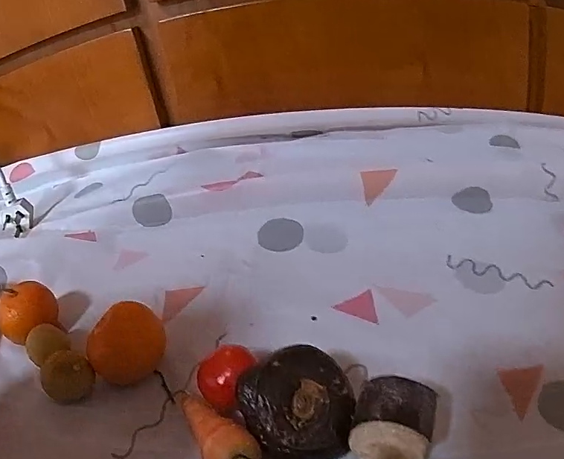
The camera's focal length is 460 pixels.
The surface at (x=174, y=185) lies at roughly 38.3 cm from the camera.
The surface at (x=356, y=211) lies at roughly 31.6 cm from the camera.
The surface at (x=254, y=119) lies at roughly 44.4 cm from the camera.
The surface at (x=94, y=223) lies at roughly 33.6 cm from the camera.
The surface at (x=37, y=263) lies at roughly 30.2 cm from the camera.
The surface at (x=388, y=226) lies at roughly 30.1 cm from the camera.
